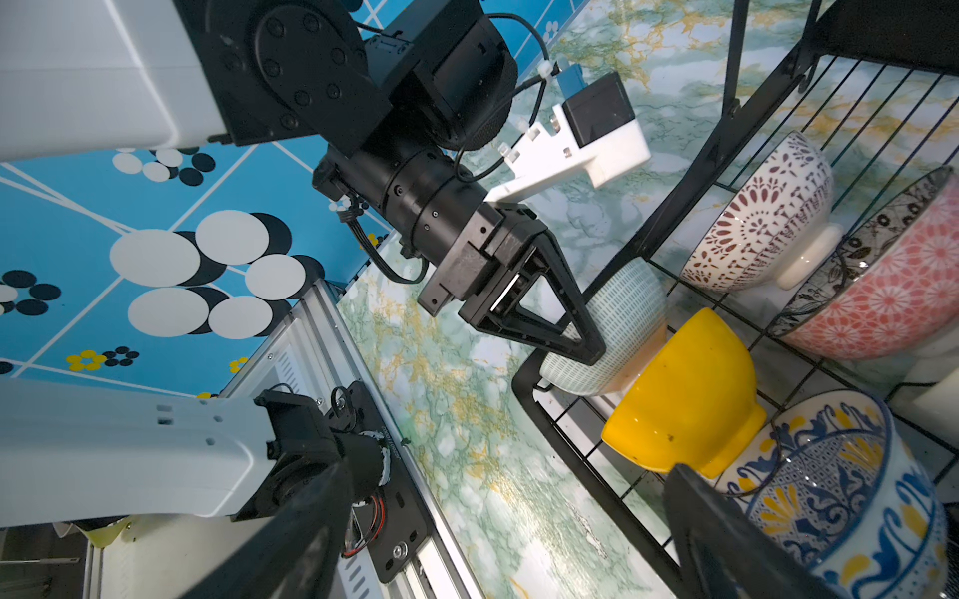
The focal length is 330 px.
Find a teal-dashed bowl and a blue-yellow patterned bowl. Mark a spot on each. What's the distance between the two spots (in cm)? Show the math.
Teal-dashed bowl: at (613, 316), depth ≈ 21.9 cm
Blue-yellow patterned bowl: at (829, 492), depth ≈ 19.6 cm
Gap across the image ≈ 15.3 cm
Depth gap = 21.9 − 19.6 = 2.3 cm
Total distance = √(gap across the image² + depth gap²) = √(15.3² + 2.3²) = 15.5 cm
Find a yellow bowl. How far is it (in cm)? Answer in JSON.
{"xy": [685, 394], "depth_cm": 18.8}
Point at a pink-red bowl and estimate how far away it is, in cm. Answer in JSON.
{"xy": [893, 295], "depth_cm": 16.4}
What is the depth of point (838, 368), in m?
0.246
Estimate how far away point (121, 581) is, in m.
0.472
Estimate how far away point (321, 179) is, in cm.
21.2
